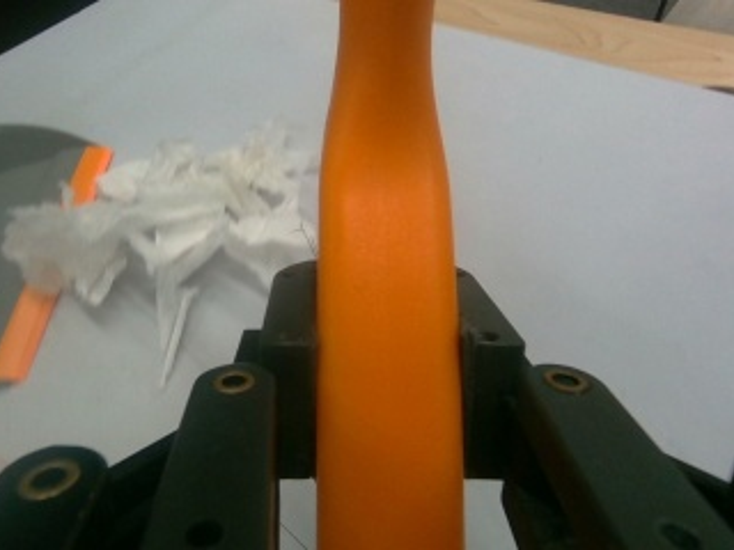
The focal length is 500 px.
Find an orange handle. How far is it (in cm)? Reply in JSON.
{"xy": [388, 461], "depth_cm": 7.3}
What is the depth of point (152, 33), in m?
0.44
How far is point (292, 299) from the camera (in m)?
0.09
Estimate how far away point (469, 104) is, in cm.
31.1
